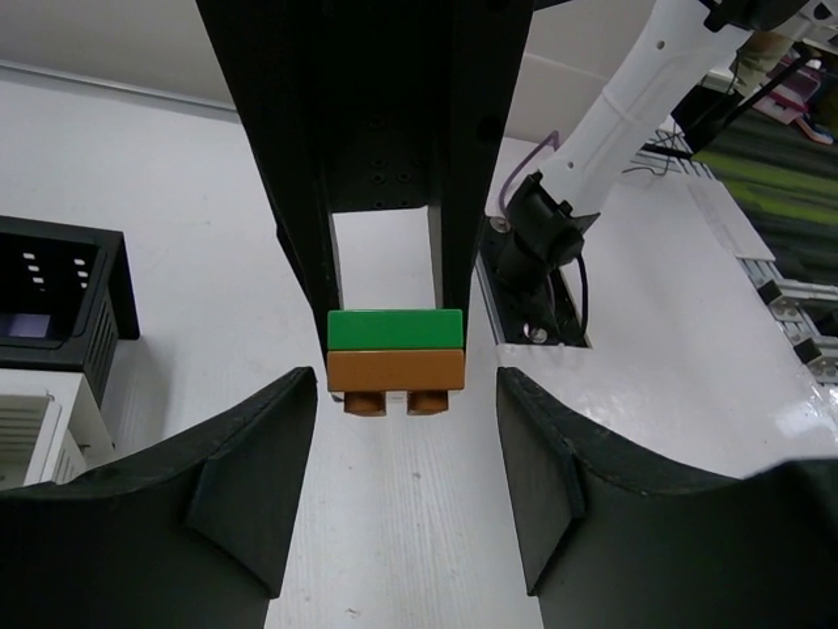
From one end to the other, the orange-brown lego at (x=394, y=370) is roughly 0.03 m.
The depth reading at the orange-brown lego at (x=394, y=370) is 0.12 m.
